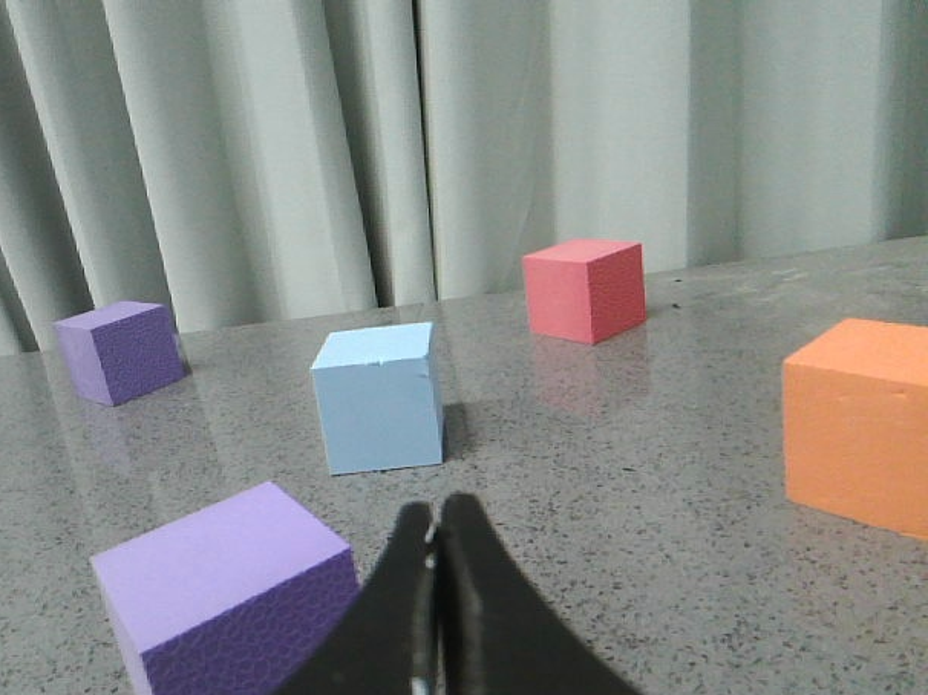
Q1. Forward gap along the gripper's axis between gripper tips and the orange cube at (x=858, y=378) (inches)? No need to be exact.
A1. 6 inches

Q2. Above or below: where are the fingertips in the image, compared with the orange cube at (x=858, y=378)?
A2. below

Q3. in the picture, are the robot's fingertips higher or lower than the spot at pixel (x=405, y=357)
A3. lower

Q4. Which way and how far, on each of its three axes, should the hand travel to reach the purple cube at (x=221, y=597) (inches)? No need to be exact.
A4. left 2 inches, down 3 inches, forward 3 inches

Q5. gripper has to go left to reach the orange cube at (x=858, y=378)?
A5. no

